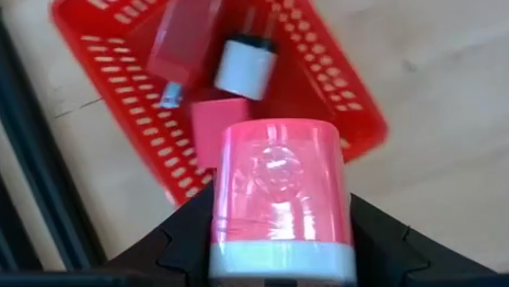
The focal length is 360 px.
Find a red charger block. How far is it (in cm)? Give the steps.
Location: (194, 9)
Edges: (161, 22), (211, 38)
Span in the image = √((211 - 161)² + (38 - 22)²) = 52 px
True span ≈ 2.8 cm
Distance from the camera = focal length · true span / span in the image = 360 · 2.8 / 52 = 19.4 cm
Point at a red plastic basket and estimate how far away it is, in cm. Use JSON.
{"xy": [108, 9], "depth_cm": 20.9}
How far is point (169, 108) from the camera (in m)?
0.233
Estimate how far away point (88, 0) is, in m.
0.194
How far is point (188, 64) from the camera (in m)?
0.188
